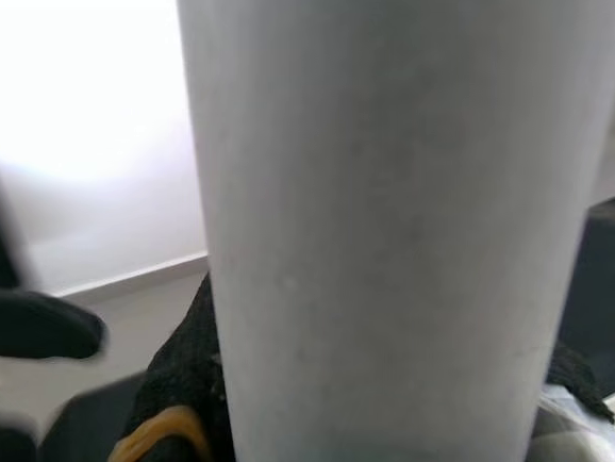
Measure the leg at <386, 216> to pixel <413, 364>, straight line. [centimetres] 2.1 cm
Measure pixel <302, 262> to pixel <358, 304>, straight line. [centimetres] 0.9 cm
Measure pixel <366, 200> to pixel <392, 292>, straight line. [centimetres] 1.2 cm
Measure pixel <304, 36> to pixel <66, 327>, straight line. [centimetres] 15.9 cm
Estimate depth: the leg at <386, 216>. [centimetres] 5.0 cm
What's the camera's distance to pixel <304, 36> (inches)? 1.8 in
